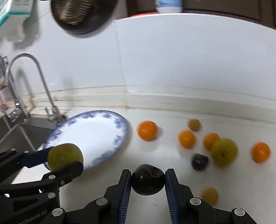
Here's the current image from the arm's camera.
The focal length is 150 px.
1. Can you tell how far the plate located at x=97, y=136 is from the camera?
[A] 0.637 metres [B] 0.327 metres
B
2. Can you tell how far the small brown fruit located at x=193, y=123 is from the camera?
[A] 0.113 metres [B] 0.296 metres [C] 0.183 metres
B
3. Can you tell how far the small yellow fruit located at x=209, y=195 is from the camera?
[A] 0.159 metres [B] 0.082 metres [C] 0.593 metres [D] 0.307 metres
A
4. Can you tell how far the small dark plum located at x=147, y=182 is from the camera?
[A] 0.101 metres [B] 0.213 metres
A
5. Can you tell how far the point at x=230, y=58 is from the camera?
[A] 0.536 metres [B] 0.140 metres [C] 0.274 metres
C
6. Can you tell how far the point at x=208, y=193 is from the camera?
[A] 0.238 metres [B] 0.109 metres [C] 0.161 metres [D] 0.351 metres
C
